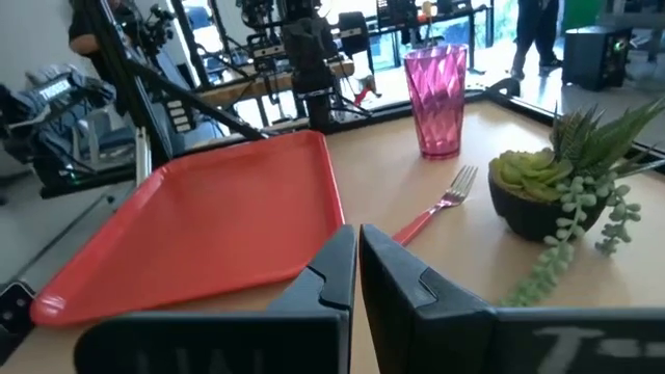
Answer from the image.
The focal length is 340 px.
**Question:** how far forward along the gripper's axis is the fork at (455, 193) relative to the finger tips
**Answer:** 30.2 cm

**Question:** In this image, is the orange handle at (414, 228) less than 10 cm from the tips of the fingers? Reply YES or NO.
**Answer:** NO

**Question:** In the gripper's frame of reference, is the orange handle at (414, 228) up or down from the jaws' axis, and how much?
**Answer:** 11.6 cm down

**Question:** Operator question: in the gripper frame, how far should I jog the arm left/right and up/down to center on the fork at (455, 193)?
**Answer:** 14.6 cm right, 10.2 cm down

